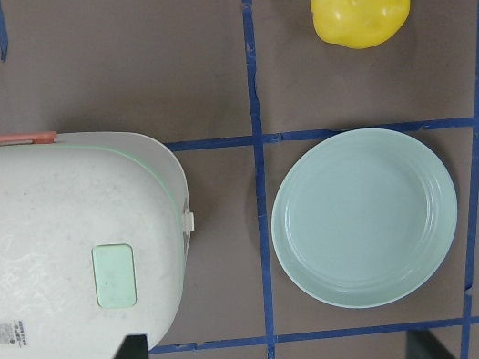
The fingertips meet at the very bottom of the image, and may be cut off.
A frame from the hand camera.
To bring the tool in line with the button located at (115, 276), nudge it left.
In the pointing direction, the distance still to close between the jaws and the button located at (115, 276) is 12.0 centimeters.
